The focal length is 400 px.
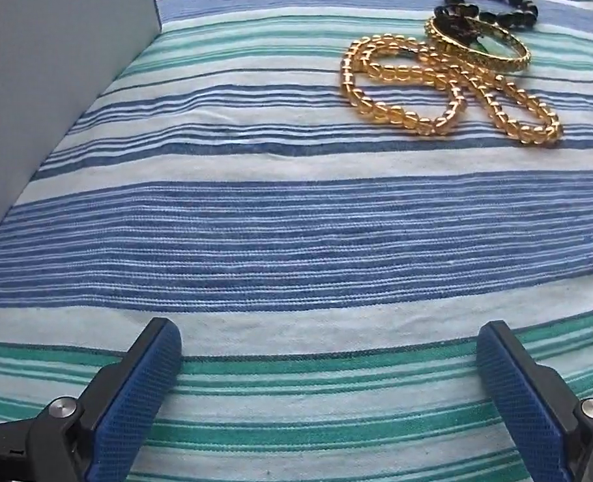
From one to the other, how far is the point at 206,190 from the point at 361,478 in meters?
0.115

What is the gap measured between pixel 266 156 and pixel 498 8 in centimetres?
22.3

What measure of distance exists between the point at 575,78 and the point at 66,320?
11.40 inches

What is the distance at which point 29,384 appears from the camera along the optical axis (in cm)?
11.3

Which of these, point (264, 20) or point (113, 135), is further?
point (264, 20)

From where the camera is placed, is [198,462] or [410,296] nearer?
[198,462]

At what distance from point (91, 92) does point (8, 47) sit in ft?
0.214

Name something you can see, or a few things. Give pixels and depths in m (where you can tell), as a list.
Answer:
- gold bangle (480, 45)
- striped bedspread (330, 240): 0.138 m
- amber bead strand (444, 90)
- black bead bracelet (493, 2)

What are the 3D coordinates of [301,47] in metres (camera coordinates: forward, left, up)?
(0.206, -0.001, 0.107)

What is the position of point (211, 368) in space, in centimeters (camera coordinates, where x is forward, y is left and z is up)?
(11.7, 2.6, -3.9)

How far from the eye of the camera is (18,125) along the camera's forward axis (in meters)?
0.149

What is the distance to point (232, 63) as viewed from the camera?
200 mm

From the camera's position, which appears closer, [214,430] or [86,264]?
[214,430]

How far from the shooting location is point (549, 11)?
0.240m

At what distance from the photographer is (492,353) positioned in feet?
0.324

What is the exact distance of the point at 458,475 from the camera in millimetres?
94

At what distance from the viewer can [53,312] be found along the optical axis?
0.420ft

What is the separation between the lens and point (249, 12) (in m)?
0.236
